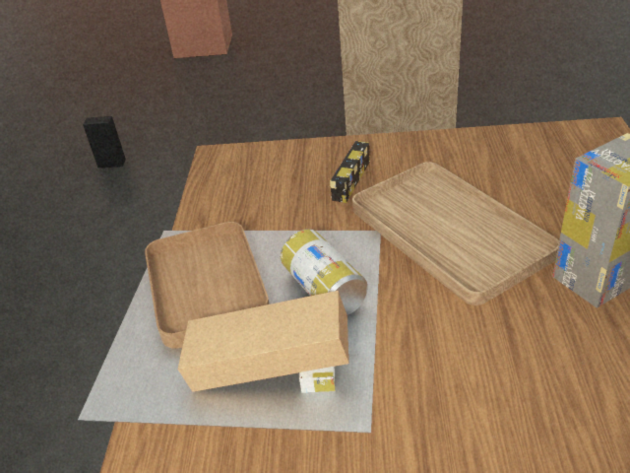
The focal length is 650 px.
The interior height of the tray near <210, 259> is 2.3 centimeters.
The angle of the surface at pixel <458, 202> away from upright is 90 deg.
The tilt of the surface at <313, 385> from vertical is 0 deg.
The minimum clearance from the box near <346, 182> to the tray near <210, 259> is 15.8 centimeters.
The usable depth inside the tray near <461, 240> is 1.8 centimeters.
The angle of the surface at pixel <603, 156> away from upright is 90 deg.
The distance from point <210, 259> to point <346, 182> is 24.2 centimeters.
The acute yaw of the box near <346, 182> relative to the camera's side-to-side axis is 68 deg.
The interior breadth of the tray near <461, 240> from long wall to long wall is 16.0 centimeters.
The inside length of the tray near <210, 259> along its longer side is 19.6 centimeters.
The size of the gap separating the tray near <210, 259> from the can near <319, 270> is 3.3 centimeters.
